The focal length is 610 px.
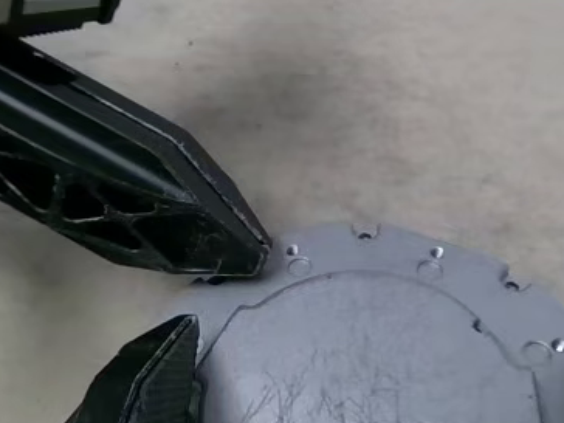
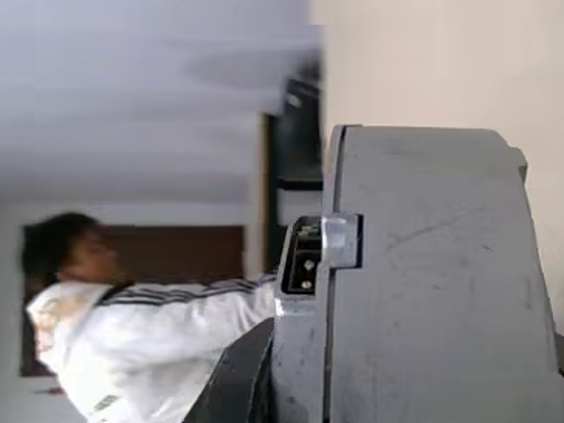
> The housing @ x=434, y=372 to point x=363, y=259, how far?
~1.7 centimetres
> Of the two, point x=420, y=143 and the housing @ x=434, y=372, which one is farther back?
Point x=420, y=143
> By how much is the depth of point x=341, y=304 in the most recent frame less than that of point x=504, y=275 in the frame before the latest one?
4.0 centimetres
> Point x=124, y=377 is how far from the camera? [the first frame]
~8.3 centimetres
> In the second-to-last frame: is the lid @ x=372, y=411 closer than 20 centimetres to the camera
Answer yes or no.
Yes
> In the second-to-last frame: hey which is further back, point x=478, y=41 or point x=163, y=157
Point x=478, y=41
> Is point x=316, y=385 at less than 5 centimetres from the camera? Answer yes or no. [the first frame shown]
No
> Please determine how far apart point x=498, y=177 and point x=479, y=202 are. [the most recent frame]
~0.6 centimetres
